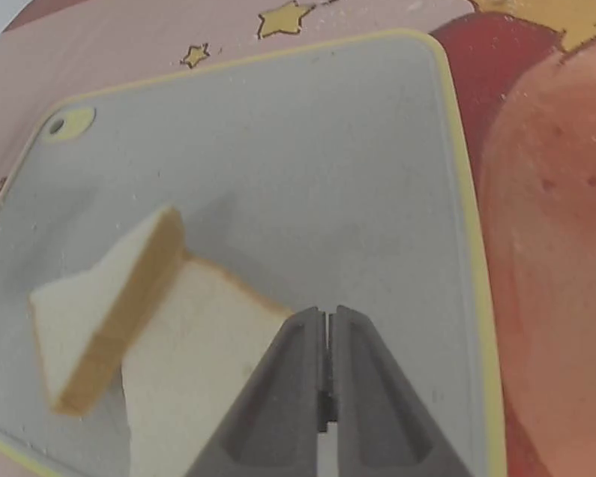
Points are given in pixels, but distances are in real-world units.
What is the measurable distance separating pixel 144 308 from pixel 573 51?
192 mm

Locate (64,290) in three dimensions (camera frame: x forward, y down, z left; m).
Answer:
(0.132, 0.022, 0.082)

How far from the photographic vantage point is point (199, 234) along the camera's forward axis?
0.153 meters

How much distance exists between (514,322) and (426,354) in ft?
0.087

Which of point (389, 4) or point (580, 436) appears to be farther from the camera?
point (389, 4)

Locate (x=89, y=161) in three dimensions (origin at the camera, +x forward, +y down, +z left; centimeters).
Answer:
(19.9, -3.6, 11.5)

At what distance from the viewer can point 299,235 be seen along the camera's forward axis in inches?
5.42

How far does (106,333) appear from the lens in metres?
0.116

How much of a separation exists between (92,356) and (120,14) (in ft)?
0.995

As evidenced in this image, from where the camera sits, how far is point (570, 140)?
11.6cm

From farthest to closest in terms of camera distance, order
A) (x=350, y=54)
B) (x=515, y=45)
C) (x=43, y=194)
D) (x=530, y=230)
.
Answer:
(x=43, y=194)
(x=350, y=54)
(x=515, y=45)
(x=530, y=230)

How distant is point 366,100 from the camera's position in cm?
15.2

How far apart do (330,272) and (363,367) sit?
0.170 ft

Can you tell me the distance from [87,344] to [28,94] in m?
0.279

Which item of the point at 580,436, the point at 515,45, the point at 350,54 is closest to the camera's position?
the point at 580,436

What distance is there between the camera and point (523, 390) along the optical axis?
97 mm

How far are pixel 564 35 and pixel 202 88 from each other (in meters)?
0.183

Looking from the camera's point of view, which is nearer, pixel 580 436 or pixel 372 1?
pixel 580 436

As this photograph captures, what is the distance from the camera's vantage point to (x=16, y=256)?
18.7cm

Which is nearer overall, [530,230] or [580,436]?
[580,436]

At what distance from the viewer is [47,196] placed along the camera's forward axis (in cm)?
19.9

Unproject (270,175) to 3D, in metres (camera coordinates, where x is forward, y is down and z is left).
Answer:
(0.153, -0.025, 0.011)

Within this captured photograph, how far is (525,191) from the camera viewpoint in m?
0.117
